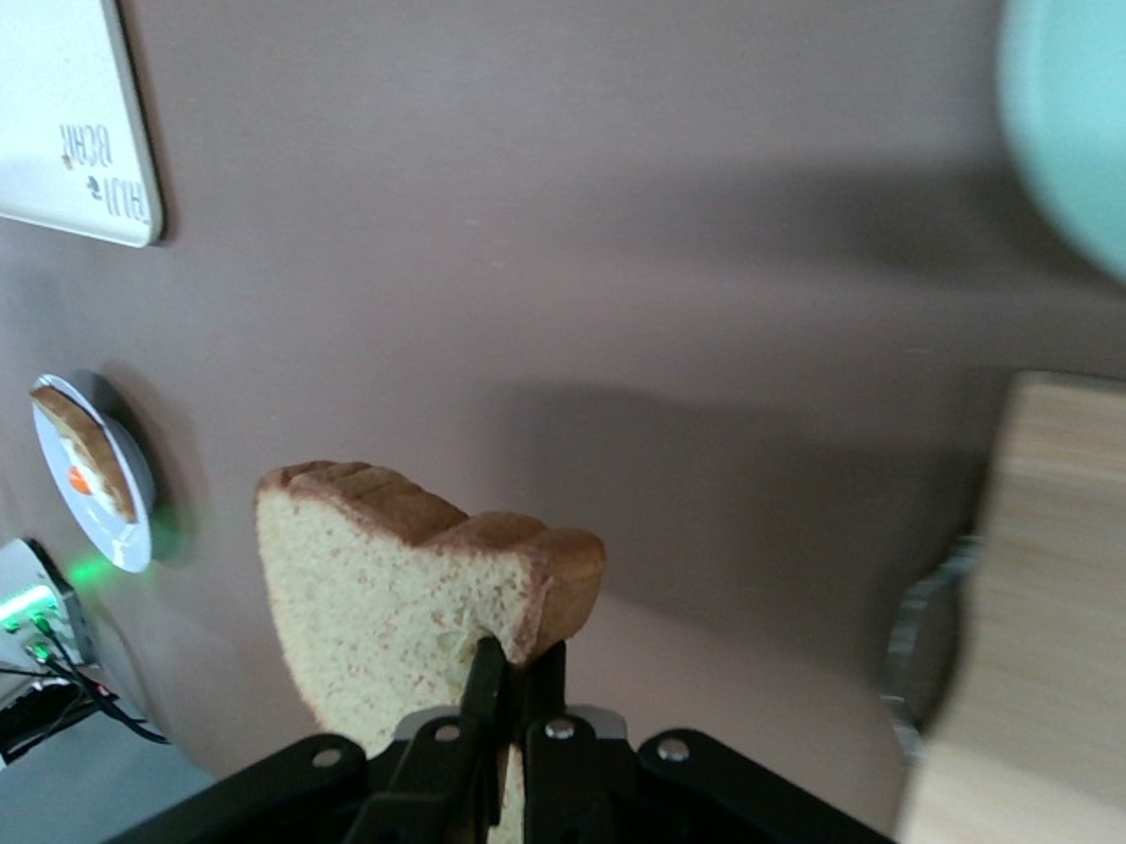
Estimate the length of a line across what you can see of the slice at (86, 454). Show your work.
Actual size ≈ 12.9 cm
Endpoints: (58, 391), (114, 514)
Size in pixels = √((114 - 58)² + (514 - 391)²) = 135 px
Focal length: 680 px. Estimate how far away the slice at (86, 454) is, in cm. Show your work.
Depth = focal length · actual size / size in pixels = 680 · 12.9 / 135 = 65.0 cm
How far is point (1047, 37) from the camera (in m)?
0.16
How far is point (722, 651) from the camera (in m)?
0.34
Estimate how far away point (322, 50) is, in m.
0.35
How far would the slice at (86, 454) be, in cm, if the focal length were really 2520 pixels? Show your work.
Depth = focal length · actual size / size in pixels = 2520 · 12.9 / 135 = 240.8 cm
